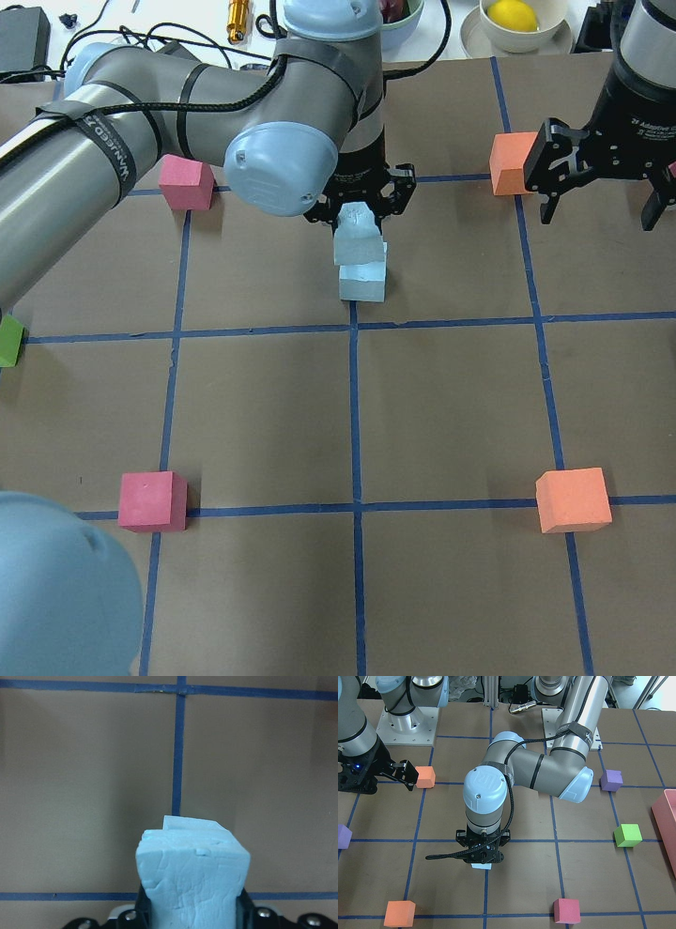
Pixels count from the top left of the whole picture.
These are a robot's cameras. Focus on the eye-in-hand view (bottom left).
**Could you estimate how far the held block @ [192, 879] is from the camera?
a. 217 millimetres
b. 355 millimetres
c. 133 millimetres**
c

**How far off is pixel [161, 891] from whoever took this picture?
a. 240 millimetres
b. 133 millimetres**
b

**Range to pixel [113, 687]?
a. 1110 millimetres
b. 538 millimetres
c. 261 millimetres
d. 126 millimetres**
c

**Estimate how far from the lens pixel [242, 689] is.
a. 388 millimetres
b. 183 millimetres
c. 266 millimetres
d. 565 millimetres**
c

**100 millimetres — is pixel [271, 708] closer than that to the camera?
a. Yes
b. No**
b

